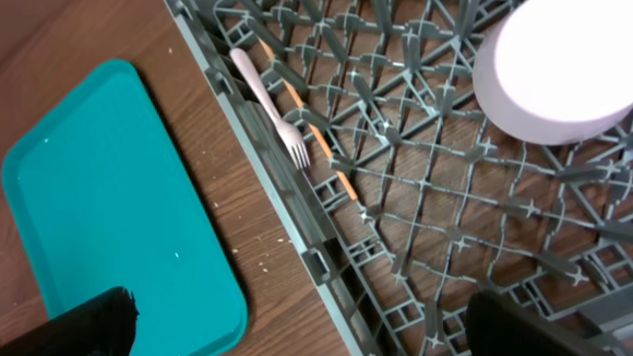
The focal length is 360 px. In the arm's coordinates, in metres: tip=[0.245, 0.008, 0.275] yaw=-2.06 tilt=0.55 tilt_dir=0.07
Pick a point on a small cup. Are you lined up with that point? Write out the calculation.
Small cup: pixel (563, 63)
Where the gripper would land: (387, 221)
Error right in the image ≈ 0.122 m
Error up in the image ≈ 0.116 m
Image right, in the arm's axes = (cos(yaw), sin(yaw)) = (cos(-2.06), sin(-2.06)) = (-0.470, -0.883)
Image up, in the arm's axes = (-sin(yaw), cos(yaw)) = (0.883, -0.470)
Move = error right × image right + error up × image up = 0.122 × (-0.470, -0.883) + 0.116 × (0.883, -0.470) = (0.045, -0.162) m
Goal = tip + move = (0.245, 0.008) + (0.045, -0.162) = (0.290, -0.154) m
Distance to move = √(0.045² + (-0.162)²) = 0.168 m
Lined up (within 0.02 m)? 0.168 ≥ 0.02, so no
